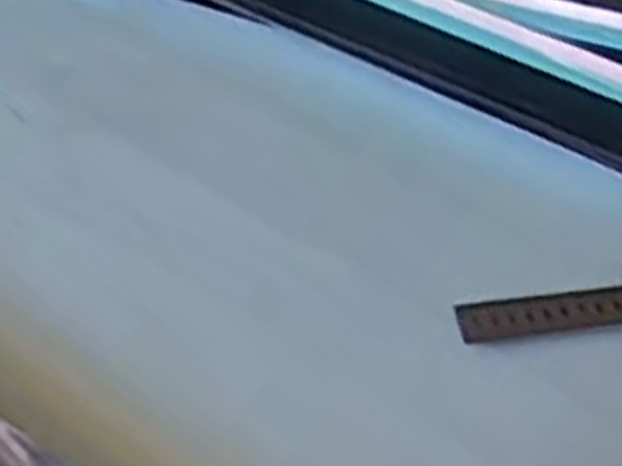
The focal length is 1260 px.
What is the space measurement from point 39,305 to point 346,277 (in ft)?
0.557

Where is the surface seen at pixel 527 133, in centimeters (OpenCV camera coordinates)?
(13.1, -6.0, 76.1)

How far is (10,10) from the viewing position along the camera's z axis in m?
0.836

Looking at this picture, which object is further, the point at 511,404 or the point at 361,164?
the point at 361,164

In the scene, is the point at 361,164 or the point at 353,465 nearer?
the point at 353,465

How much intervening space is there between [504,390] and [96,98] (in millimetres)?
314

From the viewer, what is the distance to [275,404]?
67.0 cm

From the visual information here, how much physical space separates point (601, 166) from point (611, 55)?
110 mm

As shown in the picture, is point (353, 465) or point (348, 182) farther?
point (348, 182)

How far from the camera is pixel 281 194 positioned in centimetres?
73.9

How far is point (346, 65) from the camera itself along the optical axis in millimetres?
797

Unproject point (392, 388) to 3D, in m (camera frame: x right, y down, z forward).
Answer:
(0.043, 0.082, 0.660)

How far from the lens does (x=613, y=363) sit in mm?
658

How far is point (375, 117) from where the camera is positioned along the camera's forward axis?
0.777m

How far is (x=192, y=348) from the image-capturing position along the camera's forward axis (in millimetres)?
685

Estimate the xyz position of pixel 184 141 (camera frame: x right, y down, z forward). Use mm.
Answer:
(-76, -55, 766)

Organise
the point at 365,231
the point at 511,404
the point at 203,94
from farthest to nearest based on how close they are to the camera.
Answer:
the point at 203,94
the point at 365,231
the point at 511,404

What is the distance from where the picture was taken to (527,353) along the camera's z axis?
0.661 m

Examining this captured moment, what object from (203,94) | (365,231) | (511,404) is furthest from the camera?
(203,94)

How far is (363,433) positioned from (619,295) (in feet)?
0.535

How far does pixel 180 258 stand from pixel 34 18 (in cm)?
22.4

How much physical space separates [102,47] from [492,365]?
1.095 feet

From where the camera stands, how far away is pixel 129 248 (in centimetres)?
71.5
